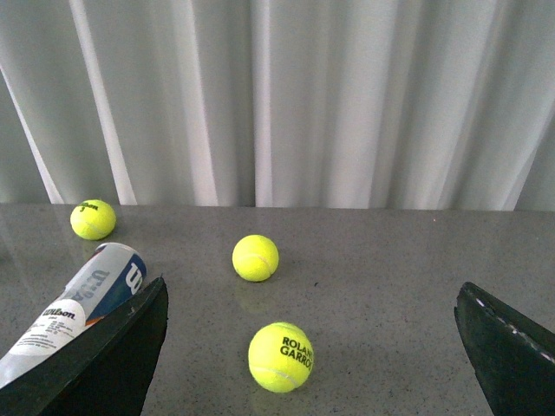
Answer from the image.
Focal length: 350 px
Q: Which would be the incorrect pick if the instruction was 'take the one on the right in this view', the yellow ball at pixel (x=280, y=350) or the can at pixel (x=113, y=275)?
A: the can
Q: Compared with panning right, does panning the camera left carry more or less chance of the can at pixel (x=113, y=275) blocking the middle of the view?
A: more
